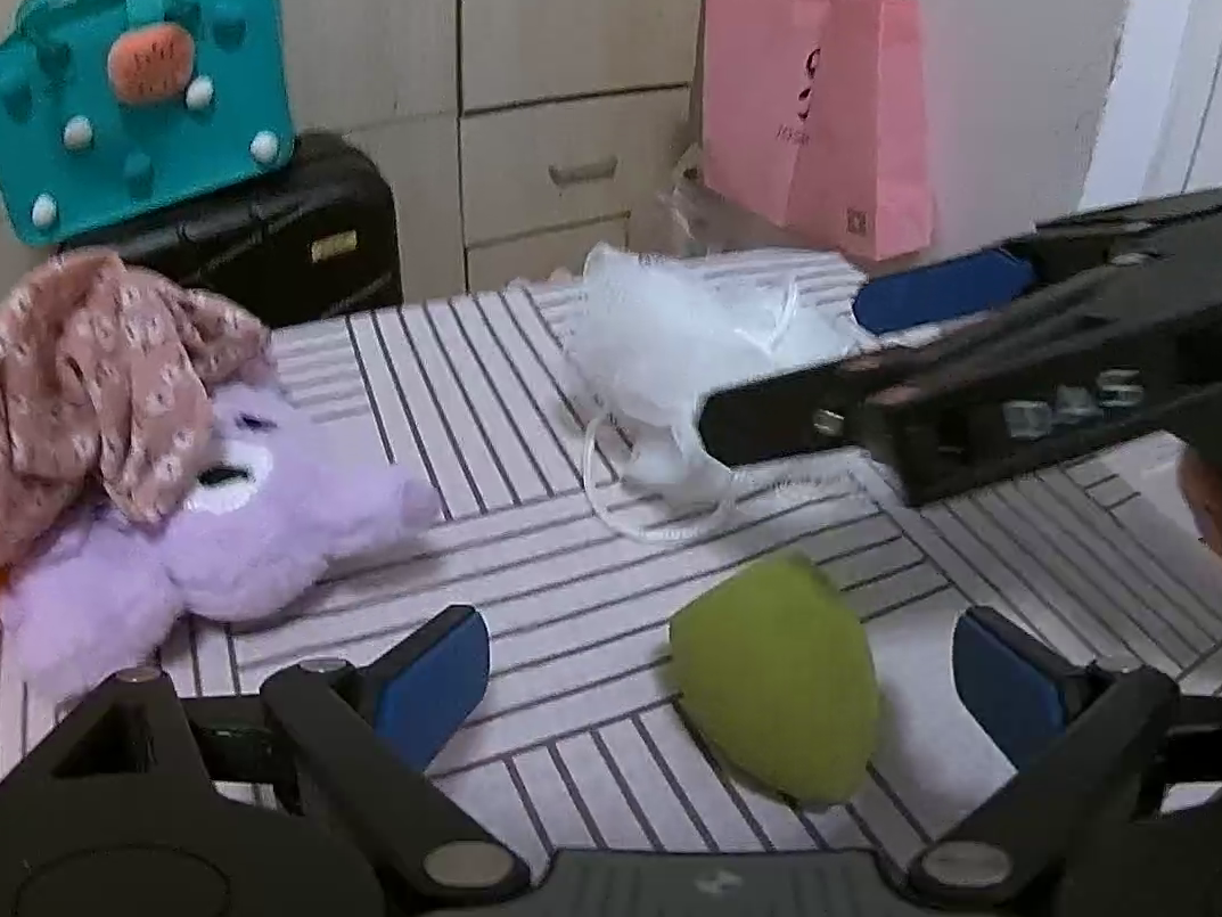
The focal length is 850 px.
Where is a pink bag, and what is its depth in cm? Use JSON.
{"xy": [817, 114], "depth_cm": 81.8}
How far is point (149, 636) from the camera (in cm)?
15.8
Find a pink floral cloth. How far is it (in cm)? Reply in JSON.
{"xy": [99, 389], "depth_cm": 14.5}
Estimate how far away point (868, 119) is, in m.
0.752
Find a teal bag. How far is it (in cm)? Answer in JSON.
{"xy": [132, 103], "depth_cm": 56.6}
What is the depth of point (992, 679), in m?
0.123
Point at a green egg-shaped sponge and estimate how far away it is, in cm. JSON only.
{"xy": [777, 690], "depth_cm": 15.9}
